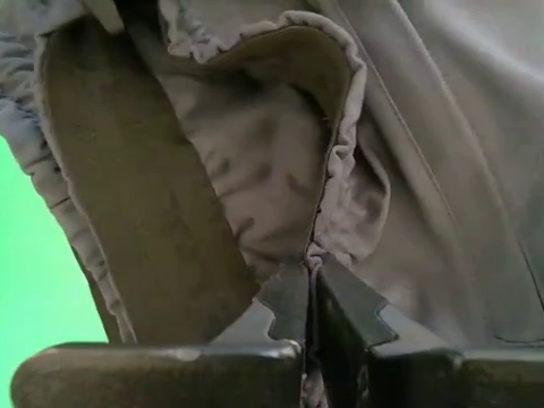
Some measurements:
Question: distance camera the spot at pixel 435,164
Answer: 138 mm

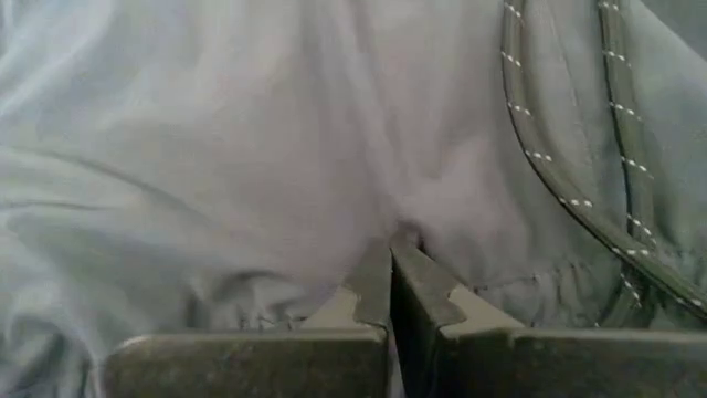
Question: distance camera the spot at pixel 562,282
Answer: 105 mm

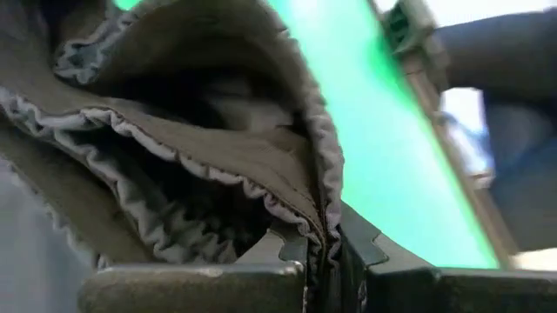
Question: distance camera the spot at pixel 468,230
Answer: 244 mm

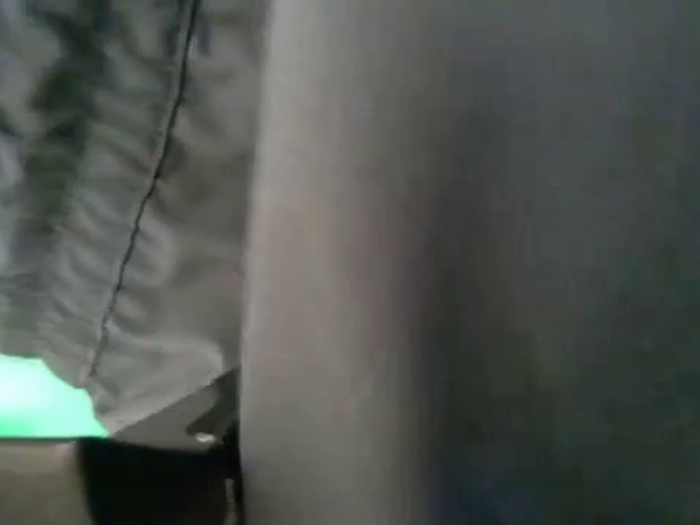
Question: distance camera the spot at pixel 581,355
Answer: 83 mm

